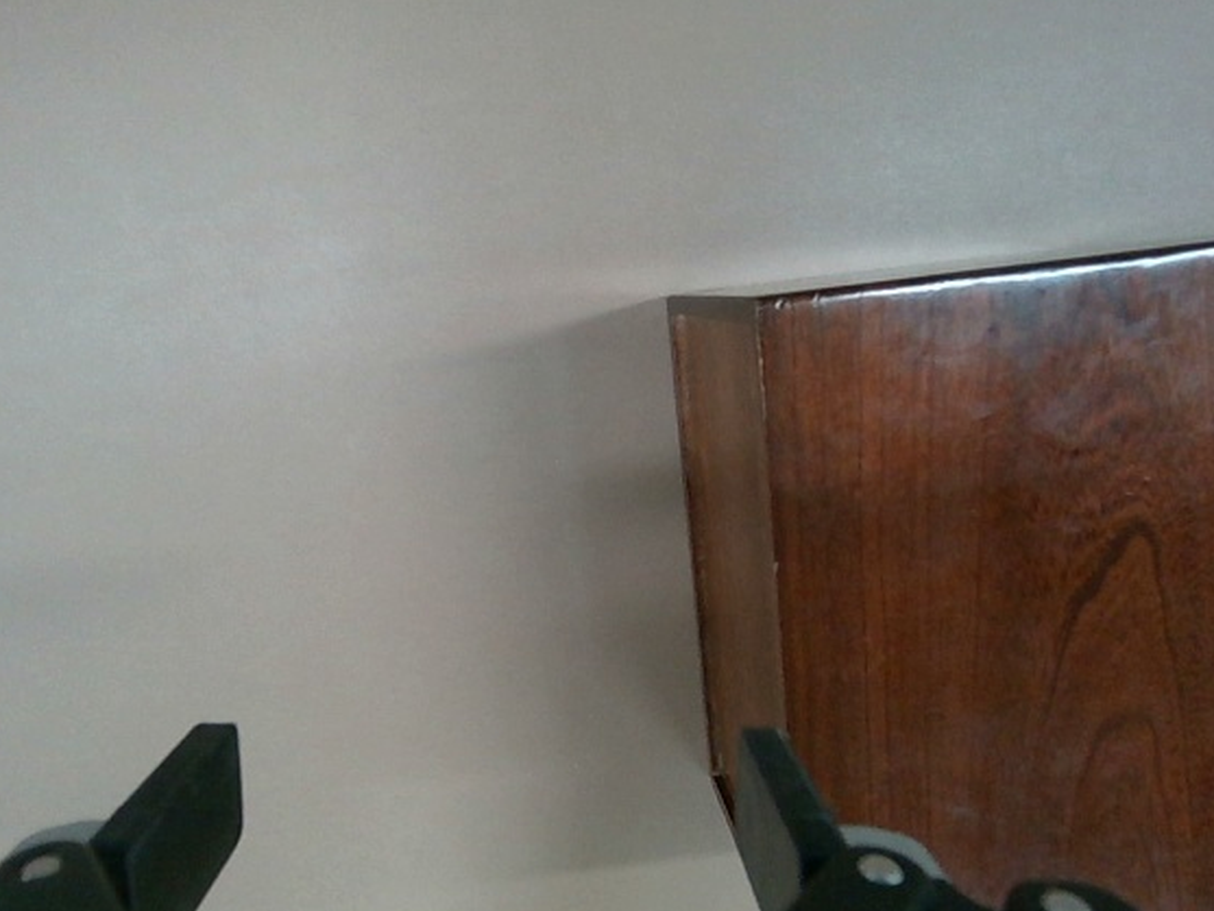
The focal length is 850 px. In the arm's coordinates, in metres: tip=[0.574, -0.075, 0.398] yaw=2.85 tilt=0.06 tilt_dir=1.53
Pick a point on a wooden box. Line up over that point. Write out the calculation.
Wooden box: at (957, 480)
Going straight down, the gripper lands at: (516, 457)
Offset right in the picture ≈ 0.190 m
Offset up in the picture ≈ 0.018 m (measured parallel to the ground, though from here the point appears below the landing spot)
Picture right, in the arm's axes = (cos(yaw), sin(yaw)) = (cos(2.85), sin(2.85)) = (-0.958, 0.287)
Picture up, in the arm's axes = (-sin(yaw), cos(yaw)) = (-0.287, -0.958)
Move = offset right × picture right + offset up × picture up = 0.190 × (-0.958, 0.287) + 0.018 × (-0.287, -0.958) = (-0.187, 0.037) m
New position = tip + move = (0.574, -0.075) + (-0.187, 0.037) = (0.387, -0.038) m
Distance to move = √((-0.187)² + 0.037²) = 0.191 m
Lined up to begin with (within 0.02 m)? 0.191 ≥ 0.02, so no
